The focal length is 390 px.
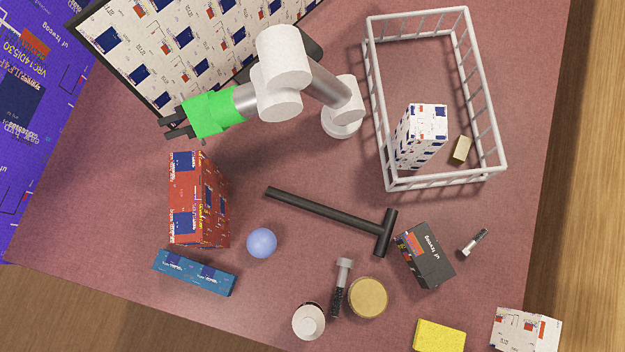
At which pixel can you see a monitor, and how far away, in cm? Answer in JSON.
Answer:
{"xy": [183, 43], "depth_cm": 69.2}

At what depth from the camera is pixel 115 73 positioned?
24.65 inches

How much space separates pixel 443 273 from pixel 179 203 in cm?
53.9

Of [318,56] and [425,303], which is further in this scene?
[318,56]

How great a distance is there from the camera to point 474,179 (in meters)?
0.90

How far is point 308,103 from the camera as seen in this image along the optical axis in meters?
0.97

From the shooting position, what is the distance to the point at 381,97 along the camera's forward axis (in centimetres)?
85.3

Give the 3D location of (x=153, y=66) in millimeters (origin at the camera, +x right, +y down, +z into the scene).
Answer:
(-279, -192, 677)

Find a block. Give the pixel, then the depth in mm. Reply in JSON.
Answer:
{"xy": [460, 149], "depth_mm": 902}

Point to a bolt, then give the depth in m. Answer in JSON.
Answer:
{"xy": [341, 283], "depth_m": 0.834}

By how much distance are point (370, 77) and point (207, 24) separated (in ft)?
1.40

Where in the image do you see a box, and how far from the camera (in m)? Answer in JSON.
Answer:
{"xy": [425, 256], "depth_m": 0.804}

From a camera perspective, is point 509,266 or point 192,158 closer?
point 192,158

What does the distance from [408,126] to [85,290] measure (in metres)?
1.47

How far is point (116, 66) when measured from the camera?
61.5cm

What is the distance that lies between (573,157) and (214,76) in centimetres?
94.9

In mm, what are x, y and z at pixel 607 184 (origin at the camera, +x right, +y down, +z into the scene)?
(667, 20, 872)

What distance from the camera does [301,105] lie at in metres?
0.65

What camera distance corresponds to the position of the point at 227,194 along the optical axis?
35.54 inches

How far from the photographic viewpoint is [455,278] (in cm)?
86.1

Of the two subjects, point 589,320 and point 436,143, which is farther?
point 589,320
